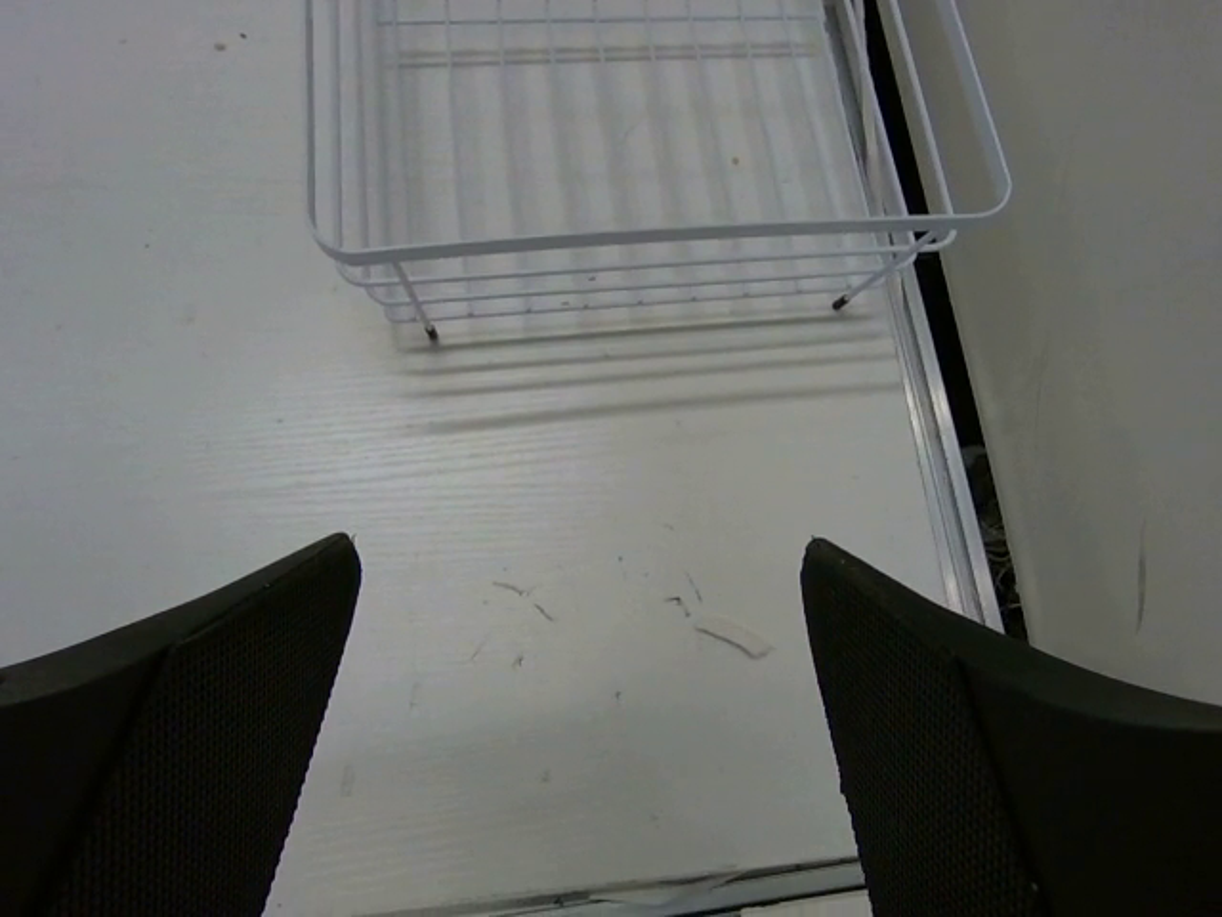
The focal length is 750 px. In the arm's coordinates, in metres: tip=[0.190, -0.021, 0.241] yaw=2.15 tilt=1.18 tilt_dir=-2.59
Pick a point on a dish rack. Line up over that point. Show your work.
Dish rack: pixel (520, 157)
Where the gripper would land: (560, 637)
Offset right in the image ≈ -0.033 m
Offset up in the image ≈ 0.280 m
Image right, in the arm's axes = (cos(yaw), sin(yaw)) = (cos(2.15), sin(2.15)) = (-0.547, 0.837)
Image up, in the arm's axes = (-sin(yaw), cos(yaw)) = (-0.837, -0.547)
Move = offset right × image right + offset up × image up = -0.033 × (-0.547, 0.837) + 0.280 × (-0.837, -0.547) = (-0.216, -0.181) m
Target = tip + move = (0.190, -0.021) + (-0.216, -0.181) = (-0.026, -0.202) m
Length of the move = √((-0.216)² + (-0.181)²) = 0.282 m
Lined up to begin with (within 0.02 m)? 0.282 ≥ 0.02, so no
